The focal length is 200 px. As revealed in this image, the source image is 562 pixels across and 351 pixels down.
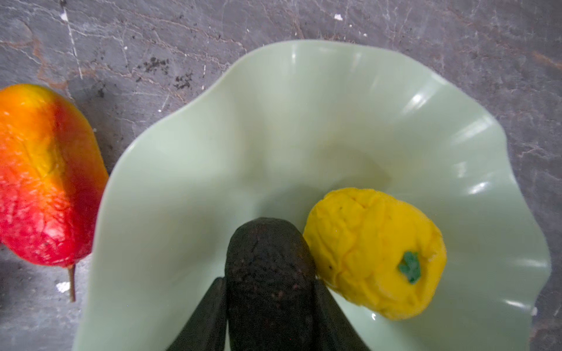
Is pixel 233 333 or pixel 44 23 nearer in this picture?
pixel 233 333

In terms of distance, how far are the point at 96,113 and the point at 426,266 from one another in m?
0.20

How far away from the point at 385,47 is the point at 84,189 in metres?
0.23

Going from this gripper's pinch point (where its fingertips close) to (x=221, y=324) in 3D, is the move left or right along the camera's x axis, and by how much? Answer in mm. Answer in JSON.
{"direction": "left", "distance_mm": 19}

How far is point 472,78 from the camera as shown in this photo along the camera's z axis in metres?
0.18

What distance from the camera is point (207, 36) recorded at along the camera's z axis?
0.445 feet

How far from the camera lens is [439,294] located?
4.98 inches

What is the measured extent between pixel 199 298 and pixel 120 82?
0.13m

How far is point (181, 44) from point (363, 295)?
17.4cm

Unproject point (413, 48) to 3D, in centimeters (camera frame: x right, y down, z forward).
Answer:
(12.1, -10.1, 16.8)

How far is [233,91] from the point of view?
79 mm

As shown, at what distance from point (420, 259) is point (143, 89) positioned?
180 millimetres

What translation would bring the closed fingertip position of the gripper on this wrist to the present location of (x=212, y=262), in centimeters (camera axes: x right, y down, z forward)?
(-3.5, -0.1, 2.6)

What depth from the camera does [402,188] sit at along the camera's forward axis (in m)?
0.13

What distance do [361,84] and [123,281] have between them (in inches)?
5.21

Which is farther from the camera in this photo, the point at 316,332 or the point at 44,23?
the point at 44,23

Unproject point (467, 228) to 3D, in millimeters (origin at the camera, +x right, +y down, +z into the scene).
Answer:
(120, 31, 120)

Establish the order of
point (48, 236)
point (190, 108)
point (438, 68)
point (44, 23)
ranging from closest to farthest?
point (190, 108)
point (48, 236)
point (44, 23)
point (438, 68)

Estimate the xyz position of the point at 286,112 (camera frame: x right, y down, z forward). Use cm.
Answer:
(0.8, -2.9, 9.9)

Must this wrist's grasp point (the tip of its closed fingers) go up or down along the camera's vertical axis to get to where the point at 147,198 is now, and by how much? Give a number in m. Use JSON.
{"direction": "up", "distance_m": 0.041}

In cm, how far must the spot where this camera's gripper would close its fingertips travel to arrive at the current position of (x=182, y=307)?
4.9

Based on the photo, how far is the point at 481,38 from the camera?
0.18 m

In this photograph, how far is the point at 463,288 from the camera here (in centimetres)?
12.1

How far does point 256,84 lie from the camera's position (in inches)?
3.34

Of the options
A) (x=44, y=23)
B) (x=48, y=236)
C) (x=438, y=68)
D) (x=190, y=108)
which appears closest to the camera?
(x=190, y=108)

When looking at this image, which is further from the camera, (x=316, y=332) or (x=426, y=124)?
(x=426, y=124)

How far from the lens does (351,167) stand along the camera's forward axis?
0.13 metres
